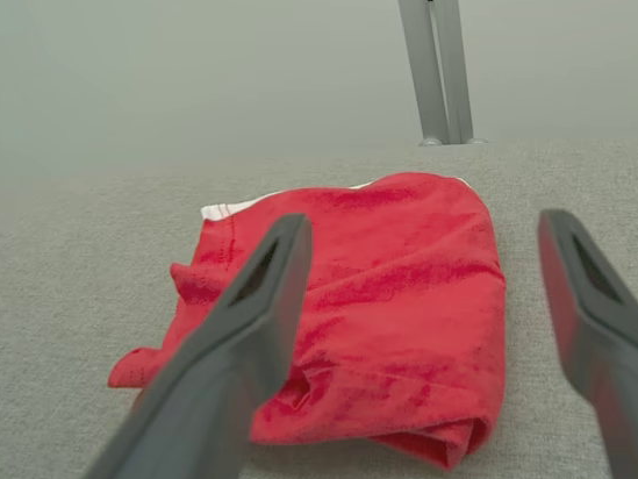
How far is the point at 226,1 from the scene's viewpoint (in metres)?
0.811

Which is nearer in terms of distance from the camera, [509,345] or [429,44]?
[509,345]

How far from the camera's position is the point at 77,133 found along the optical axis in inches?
41.92

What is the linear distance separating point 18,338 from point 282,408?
0.757 ft

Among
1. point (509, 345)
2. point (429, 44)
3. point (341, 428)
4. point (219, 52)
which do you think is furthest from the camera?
point (219, 52)

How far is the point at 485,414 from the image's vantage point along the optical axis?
207 mm

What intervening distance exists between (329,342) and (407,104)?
62.7 cm

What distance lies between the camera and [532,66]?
0.691 metres

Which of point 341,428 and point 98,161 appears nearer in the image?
point 341,428

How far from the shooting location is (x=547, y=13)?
0.646 m

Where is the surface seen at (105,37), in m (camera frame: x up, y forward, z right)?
(0.316, 0.924, -0.331)

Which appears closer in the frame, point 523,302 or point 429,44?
point 523,302

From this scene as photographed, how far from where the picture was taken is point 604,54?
64.8 cm

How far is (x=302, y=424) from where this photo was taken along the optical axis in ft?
0.720

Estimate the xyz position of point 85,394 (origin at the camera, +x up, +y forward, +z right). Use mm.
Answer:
(-79, 326, -119)

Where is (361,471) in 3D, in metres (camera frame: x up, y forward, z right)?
(-0.093, 0.242, 0.018)

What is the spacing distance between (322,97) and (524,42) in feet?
0.994

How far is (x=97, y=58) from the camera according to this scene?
95.4cm

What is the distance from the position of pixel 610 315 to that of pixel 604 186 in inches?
12.66

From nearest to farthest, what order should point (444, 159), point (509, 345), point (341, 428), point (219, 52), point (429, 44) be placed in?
point (341, 428)
point (509, 345)
point (444, 159)
point (429, 44)
point (219, 52)

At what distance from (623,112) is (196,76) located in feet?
2.047

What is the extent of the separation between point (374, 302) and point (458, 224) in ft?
0.242

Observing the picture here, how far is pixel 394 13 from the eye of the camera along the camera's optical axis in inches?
28.70
